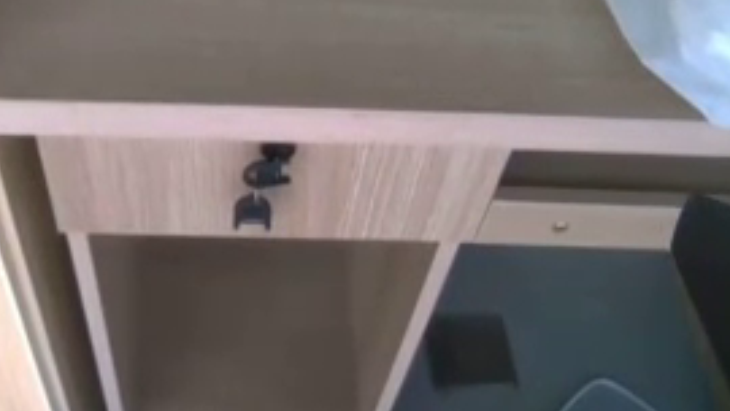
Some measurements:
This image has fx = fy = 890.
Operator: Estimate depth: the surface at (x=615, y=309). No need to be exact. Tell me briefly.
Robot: From where the picture was taken, the surface at (x=615, y=309) is about 48 in away.
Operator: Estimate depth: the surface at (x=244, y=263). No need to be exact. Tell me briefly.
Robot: From where the picture was taken, the surface at (x=244, y=263) is about 41 in away.
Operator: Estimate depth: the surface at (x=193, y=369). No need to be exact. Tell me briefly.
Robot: From where the picture was taken, the surface at (x=193, y=369) is about 38 in away.
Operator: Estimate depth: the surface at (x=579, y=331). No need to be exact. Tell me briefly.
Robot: From where the picture was taken, the surface at (x=579, y=331) is about 47 in away.
